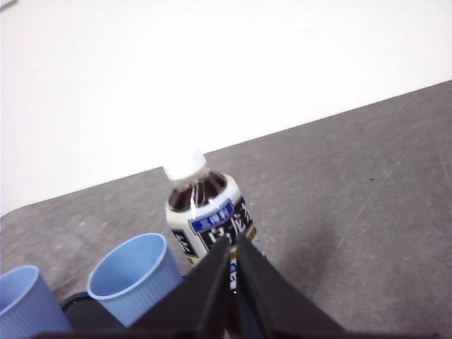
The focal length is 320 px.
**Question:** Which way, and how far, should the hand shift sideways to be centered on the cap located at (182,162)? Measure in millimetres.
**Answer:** My estimate is 35 mm left.

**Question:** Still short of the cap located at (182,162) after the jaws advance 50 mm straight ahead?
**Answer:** Yes

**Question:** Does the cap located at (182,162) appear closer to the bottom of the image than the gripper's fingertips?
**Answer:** No.

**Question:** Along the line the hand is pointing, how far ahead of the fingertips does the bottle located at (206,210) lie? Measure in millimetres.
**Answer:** 92 mm ahead.

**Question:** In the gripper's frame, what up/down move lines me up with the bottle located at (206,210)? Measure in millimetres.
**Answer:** It's 35 mm down in the gripper's frame.

